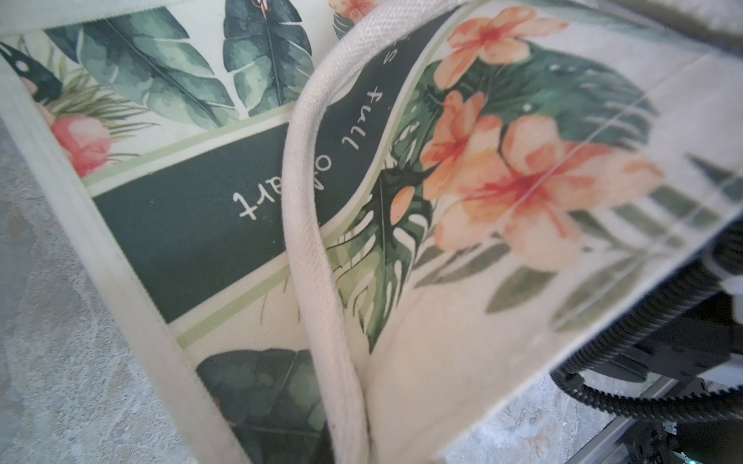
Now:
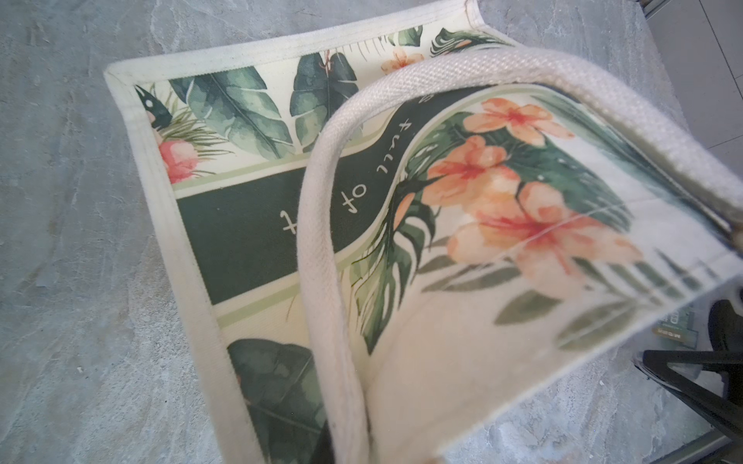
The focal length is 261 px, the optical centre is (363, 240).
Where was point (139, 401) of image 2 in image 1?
out of view
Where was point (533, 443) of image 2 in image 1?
[511, 425]
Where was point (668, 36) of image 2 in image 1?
out of view
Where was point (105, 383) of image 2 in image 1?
out of view
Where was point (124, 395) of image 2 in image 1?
out of view
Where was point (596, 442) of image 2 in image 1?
[568, 409]
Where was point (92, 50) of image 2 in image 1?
out of view
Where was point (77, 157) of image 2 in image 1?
out of view
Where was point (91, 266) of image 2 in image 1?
out of view
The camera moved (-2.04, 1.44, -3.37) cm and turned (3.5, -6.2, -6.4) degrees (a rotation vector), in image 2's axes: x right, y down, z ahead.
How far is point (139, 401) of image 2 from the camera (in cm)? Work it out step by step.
In image 1: out of view, so can't triangulate
Estimated depth ~ 21.5 cm
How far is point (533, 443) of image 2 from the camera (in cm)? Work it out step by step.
In image 1: (511, 425)
Lens distortion: small, but non-square pixels can throw off triangulation
Estimated depth ~ 29.3 cm
